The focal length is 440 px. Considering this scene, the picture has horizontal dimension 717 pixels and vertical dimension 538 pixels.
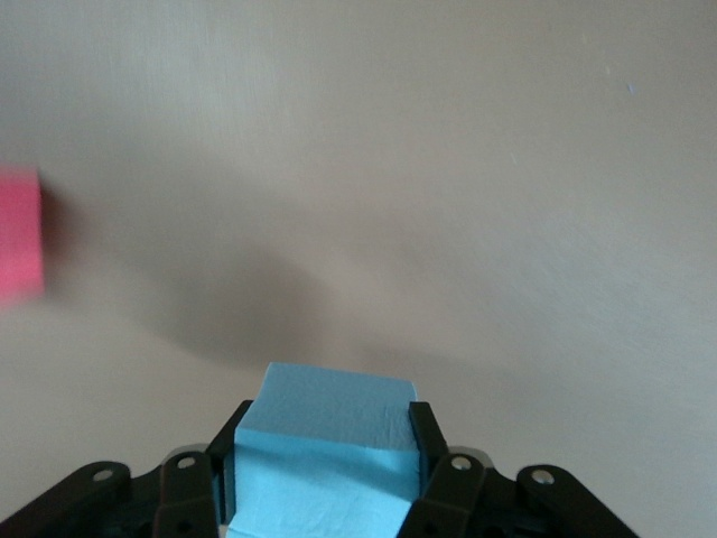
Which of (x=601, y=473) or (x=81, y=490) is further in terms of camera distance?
(x=601, y=473)

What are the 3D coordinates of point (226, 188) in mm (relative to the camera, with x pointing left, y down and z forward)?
(74, -46, 237)

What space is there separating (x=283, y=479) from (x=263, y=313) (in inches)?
5.56

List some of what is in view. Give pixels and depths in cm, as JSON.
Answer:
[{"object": "red cube", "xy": [19, 233], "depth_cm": 22.4}]

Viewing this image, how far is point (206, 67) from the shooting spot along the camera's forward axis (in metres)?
0.221

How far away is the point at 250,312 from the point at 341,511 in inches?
5.91

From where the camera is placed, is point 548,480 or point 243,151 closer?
point 548,480

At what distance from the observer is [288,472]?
12.3 centimetres

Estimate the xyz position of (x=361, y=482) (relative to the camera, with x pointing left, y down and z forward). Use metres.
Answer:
(0.000, 0.060, 0.124)

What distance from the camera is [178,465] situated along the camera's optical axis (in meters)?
0.112

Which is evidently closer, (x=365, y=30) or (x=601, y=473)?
(x=365, y=30)

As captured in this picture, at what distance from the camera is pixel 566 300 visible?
0.258 metres

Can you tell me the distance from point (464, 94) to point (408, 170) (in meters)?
0.049

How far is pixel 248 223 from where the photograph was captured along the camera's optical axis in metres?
0.242

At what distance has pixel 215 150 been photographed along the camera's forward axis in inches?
9.12

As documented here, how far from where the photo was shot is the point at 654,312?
26.1 cm

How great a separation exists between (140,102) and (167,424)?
19.1 centimetres

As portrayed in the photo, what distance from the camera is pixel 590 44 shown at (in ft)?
0.730
